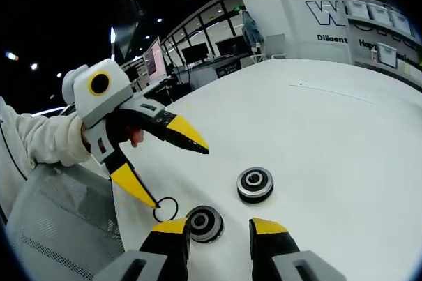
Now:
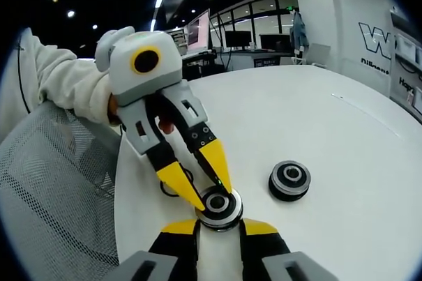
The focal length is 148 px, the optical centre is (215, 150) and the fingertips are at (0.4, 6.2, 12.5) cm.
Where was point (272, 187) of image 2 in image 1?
[240, 194]
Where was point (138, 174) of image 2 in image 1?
[137, 213]
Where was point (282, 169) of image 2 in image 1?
[244, 178]
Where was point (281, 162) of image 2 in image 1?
[243, 172]
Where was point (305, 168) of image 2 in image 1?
[266, 170]
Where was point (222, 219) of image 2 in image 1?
[206, 234]
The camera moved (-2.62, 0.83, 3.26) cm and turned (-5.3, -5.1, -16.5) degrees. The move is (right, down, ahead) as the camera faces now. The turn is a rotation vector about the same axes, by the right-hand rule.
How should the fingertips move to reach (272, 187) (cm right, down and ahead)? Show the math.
In image 1: (240, 194)
Lens distortion: too large to triangulate
Depth: about 13.4 cm
Right of the camera: about 5.6 cm
Down from the camera: about 3.7 cm
From the fingertips = (right, down, depth) - fingertips = (5.6, 3.7, 13.4) - (0.4, 6.2, 12.5) = (5.2, -2.5, 0.9) cm
Would closing now pinch that exact spot? no
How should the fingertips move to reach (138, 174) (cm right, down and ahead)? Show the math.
In image 1: (137, 213)
Lens distortion: too large to triangulate
Depth: about 19.0 cm
Right of the camera: about -11.1 cm
Down from the camera: about 3.5 cm
From the fingertips = (right, down, depth) - fingertips = (-11.1, 3.5, 19.0) - (0.4, 6.2, 12.5) = (-11.5, -2.7, 6.5) cm
Would closing now pinch that exact spot? no
